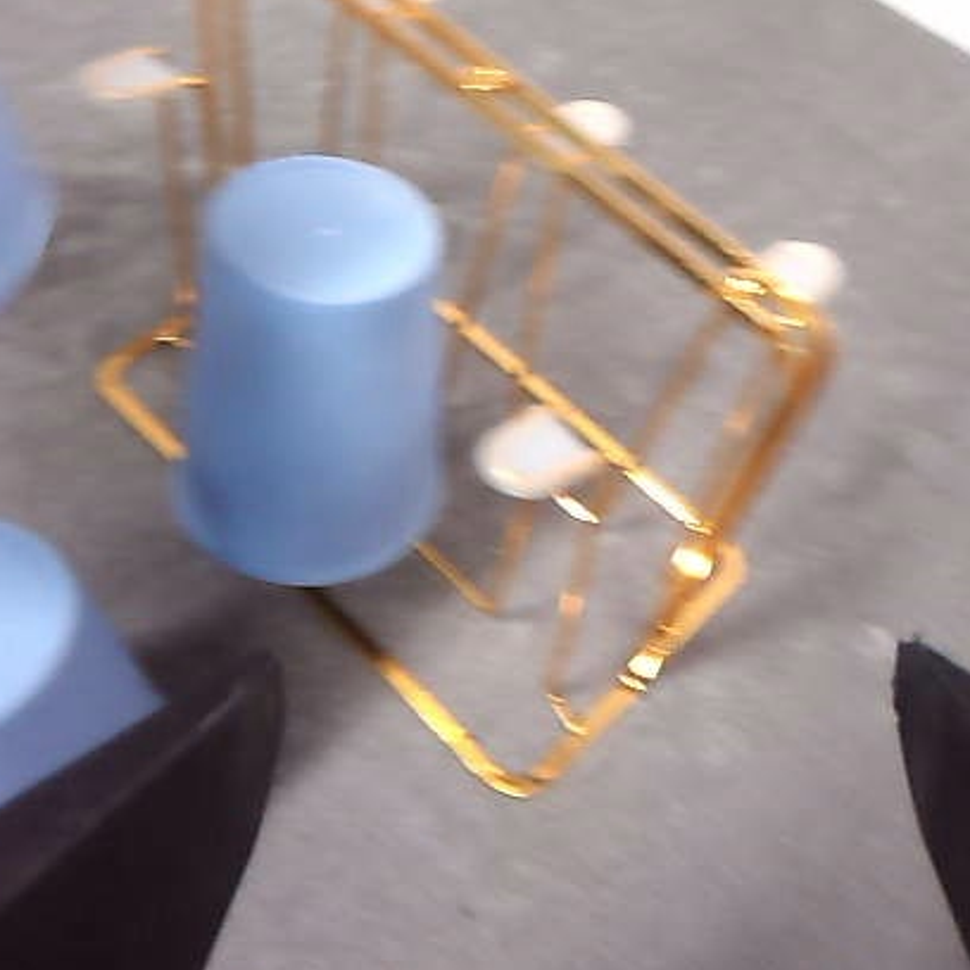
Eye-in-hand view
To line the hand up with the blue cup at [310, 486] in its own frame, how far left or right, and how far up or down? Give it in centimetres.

7.8 to the left and 5.1 down

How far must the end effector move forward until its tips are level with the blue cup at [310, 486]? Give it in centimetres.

16.6

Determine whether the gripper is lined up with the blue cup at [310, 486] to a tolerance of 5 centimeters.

nope

